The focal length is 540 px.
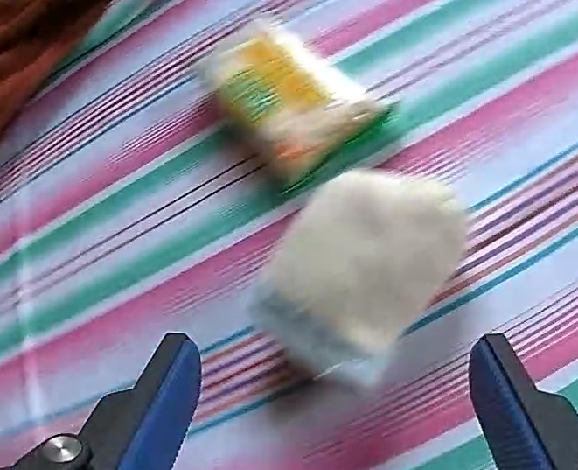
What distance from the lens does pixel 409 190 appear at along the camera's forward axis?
17.5 centimetres

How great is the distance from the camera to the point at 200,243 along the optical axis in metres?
0.24

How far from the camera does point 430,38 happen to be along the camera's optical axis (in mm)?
239

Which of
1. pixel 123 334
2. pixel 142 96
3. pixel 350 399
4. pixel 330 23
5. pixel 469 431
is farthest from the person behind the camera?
pixel 142 96

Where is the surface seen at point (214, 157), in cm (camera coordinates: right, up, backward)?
(-3.7, 3.7, -26.0)

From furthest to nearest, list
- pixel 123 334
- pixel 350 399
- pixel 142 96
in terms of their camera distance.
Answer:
pixel 142 96 → pixel 123 334 → pixel 350 399

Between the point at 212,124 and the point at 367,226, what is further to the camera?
the point at 212,124

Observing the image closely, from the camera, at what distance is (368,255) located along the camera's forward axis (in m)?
0.17

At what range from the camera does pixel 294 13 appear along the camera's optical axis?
279 millimetres

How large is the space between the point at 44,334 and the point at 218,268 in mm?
108

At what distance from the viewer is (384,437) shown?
0.591 feet

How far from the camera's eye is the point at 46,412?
9.43 inches

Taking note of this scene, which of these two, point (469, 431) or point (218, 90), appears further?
point (218, 90)

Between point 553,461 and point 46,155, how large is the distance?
12.72 inches

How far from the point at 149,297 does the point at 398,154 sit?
129 millimetres

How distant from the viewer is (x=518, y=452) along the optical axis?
83mm

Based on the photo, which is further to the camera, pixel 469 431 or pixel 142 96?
pixel 142 96

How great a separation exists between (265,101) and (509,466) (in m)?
0.19

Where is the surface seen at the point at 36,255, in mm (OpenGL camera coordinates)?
(-145, -13, -284)

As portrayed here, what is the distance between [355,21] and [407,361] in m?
0.17

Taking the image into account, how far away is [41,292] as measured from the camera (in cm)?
27.1

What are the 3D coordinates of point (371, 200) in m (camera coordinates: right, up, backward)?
(0.027, 0.011, -0.175)

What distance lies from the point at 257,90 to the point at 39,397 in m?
0.19
